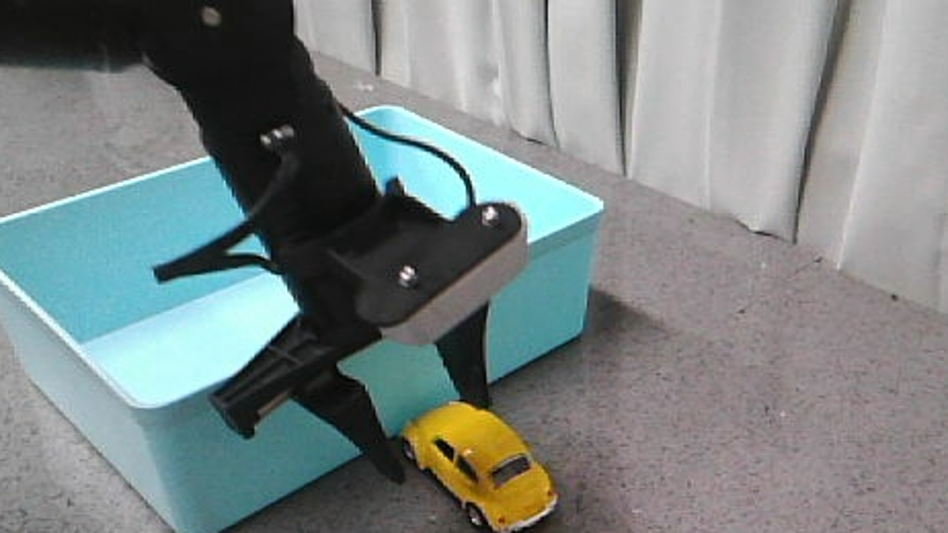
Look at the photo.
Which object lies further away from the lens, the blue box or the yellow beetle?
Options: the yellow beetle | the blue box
the blue box

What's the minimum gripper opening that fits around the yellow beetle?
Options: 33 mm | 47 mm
47 mm

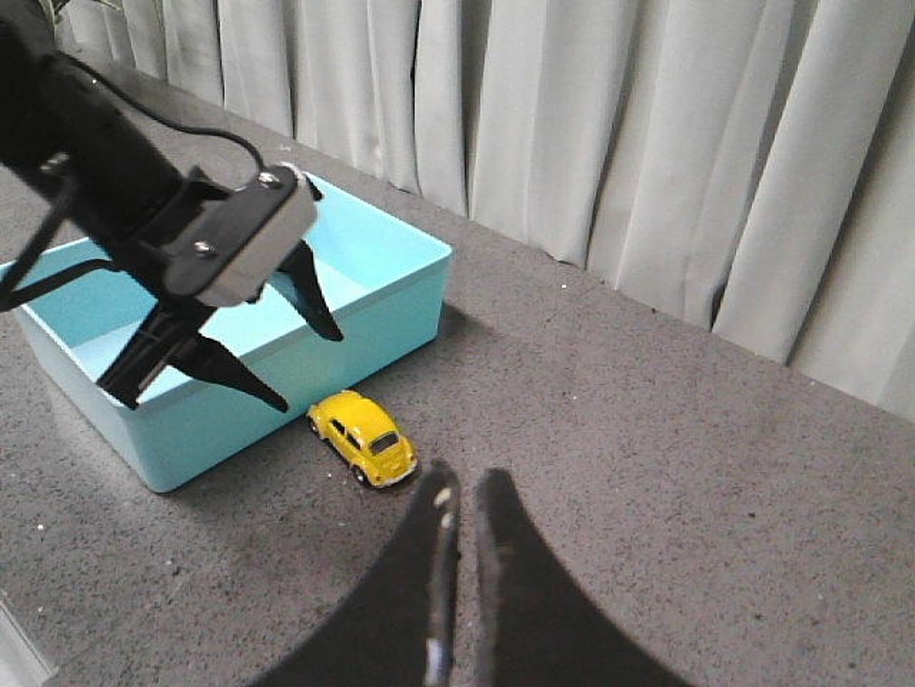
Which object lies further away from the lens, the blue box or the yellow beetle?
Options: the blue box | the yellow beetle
the blue box

